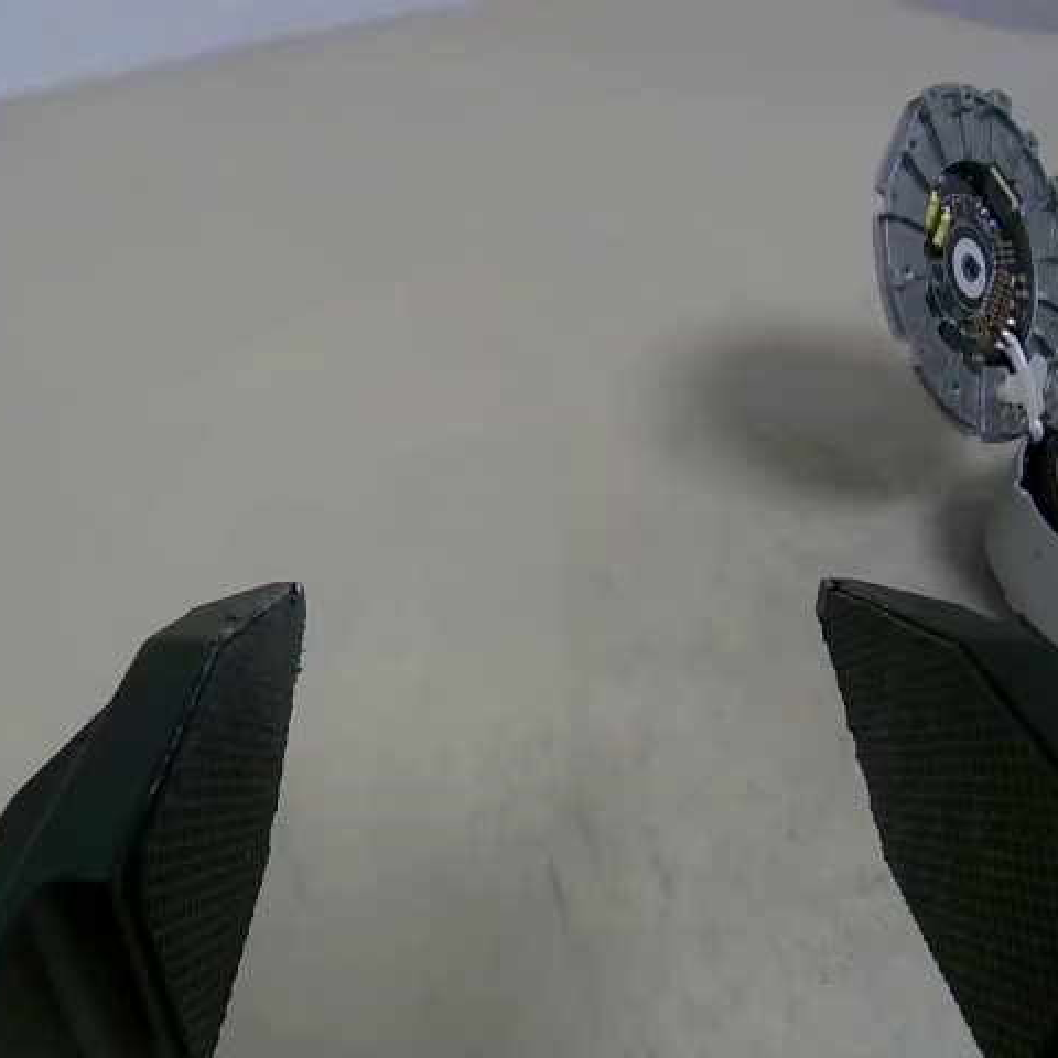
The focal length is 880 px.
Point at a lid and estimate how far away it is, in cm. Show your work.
Pixel: (977, 252)
Edges: (952, 85), (999, 439)
Span in the image = sqrt((999 - 952)**2 + (439 - 85)**2) = 357 px
Physical span ~ 8.9 cm
Depth = focal length * physical span / span in the image = 880 * 8.9 / 357 = 21.9 cm
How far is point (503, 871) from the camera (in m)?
0.18
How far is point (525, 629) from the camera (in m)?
0.23
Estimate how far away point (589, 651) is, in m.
0.22
